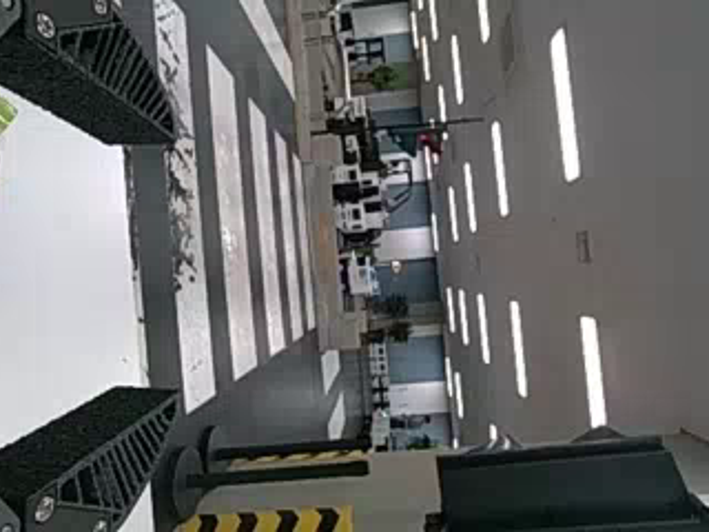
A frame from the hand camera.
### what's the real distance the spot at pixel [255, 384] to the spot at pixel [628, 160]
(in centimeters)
Around 302.6 centimeters.

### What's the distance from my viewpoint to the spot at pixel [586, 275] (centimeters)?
Around 400.1 centimeters.

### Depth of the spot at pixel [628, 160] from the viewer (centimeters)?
Around 316.0 centimeters.

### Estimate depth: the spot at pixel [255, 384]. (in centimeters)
Around 359.5 centimeters.

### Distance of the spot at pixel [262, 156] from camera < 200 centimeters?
No.

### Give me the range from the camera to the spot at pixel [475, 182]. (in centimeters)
Around 823.2 centimeters.

